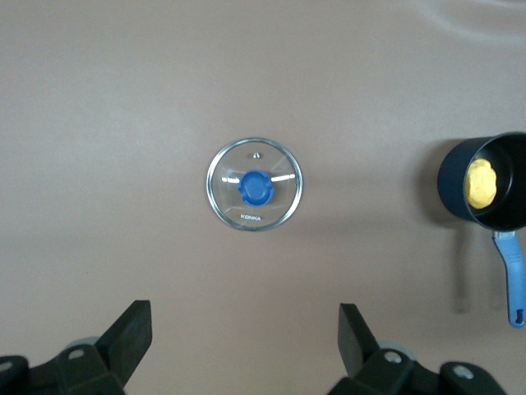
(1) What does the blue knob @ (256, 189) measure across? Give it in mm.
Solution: Looks like 54 millimetres.
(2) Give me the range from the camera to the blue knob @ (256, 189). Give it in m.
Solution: Its depth is about 0.526 metres.
